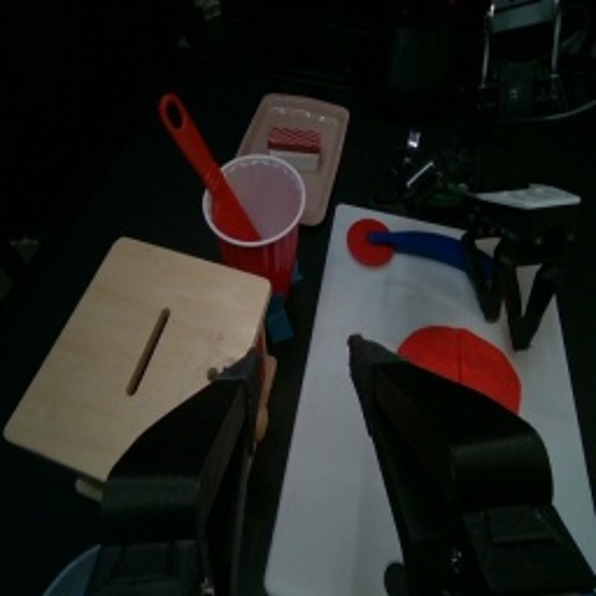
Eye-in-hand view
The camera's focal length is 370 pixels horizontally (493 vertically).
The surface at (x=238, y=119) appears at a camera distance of 678 millimeters.
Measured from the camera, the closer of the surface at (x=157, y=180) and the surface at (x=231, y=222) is the surface at (x=231, y=222).
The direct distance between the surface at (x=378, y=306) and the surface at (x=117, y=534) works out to 419 millimeters.
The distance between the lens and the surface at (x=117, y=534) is 69 millimeters.
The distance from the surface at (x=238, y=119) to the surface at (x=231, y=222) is 331 millimeters.
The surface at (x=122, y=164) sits 603 millimeters from the camera.
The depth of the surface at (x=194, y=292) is 317 millimeters.
